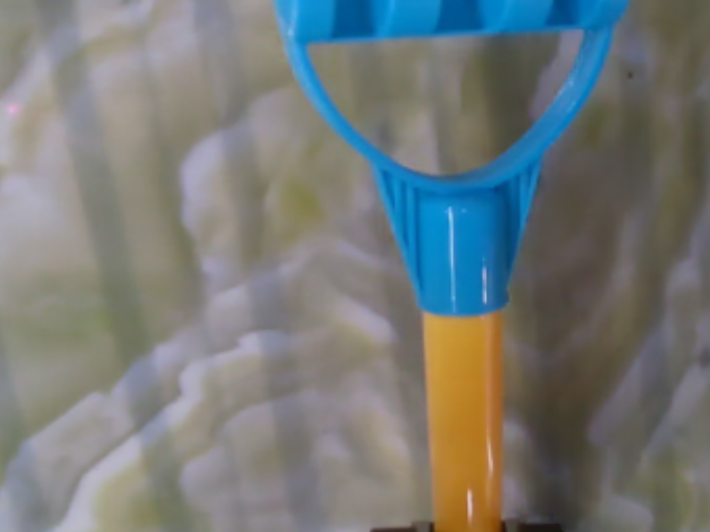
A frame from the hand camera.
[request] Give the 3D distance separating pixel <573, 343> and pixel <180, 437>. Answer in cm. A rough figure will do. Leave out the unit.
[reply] 13
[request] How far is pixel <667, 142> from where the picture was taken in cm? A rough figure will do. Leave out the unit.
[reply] 28
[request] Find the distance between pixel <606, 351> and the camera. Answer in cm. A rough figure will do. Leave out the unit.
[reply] 30
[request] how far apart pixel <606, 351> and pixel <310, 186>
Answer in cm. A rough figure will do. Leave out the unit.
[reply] 11
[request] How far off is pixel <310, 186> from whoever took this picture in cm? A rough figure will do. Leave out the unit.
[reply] 28
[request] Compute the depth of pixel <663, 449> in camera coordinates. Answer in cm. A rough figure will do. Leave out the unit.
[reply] 31
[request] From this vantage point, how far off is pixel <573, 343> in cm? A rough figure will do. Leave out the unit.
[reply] 30
